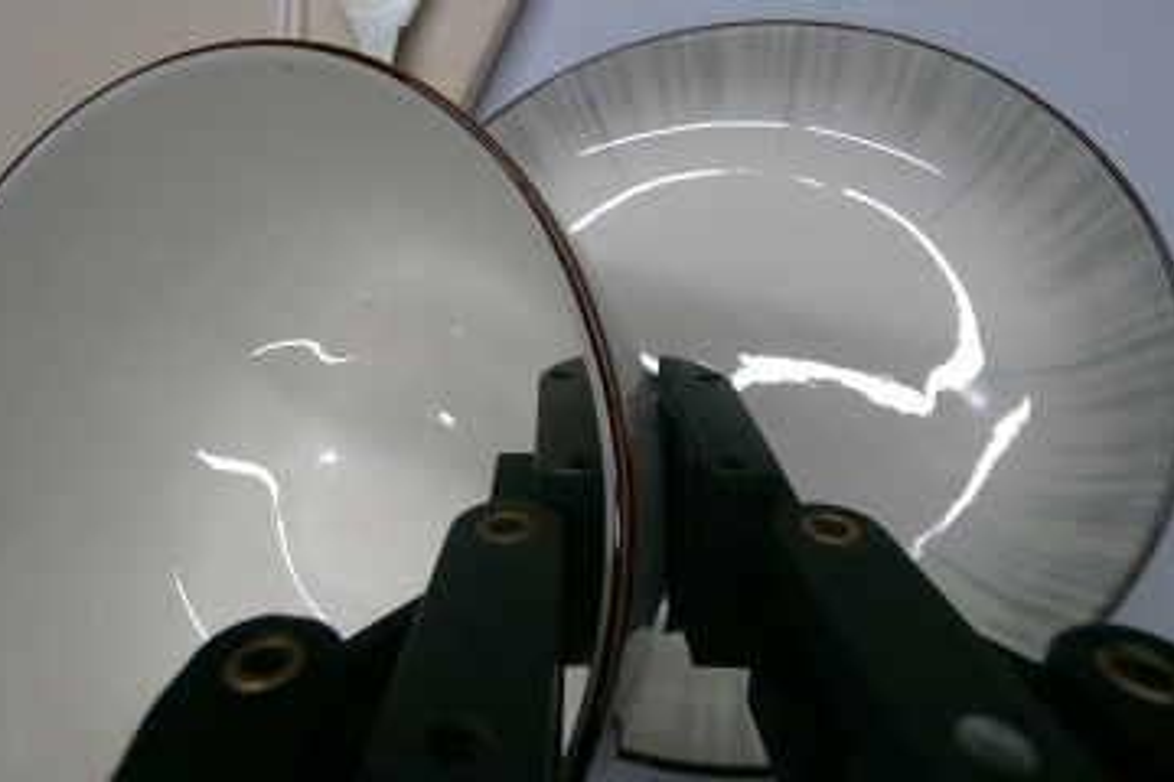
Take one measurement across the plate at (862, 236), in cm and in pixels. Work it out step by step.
Real size: about 16.3 cm
Opposite edges: (635, 46), (1170, 514)
Size in the image = sqrt((1170 - 635)^2 + (514 - 46)^2) = 711 px
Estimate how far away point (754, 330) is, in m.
0.182
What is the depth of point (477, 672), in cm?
5.3
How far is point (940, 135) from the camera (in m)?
0.173
